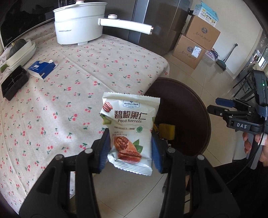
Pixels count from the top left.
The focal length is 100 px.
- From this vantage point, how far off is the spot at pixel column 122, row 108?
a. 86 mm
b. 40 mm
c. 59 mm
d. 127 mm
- d
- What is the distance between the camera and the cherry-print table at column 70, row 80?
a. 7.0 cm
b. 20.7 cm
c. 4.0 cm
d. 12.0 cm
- b
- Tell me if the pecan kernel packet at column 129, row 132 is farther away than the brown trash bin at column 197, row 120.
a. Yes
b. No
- b
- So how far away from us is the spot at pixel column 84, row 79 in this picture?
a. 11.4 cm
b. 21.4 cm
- b
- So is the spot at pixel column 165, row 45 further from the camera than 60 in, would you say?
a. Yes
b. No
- b
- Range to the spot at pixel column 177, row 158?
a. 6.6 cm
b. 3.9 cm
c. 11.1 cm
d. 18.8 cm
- a
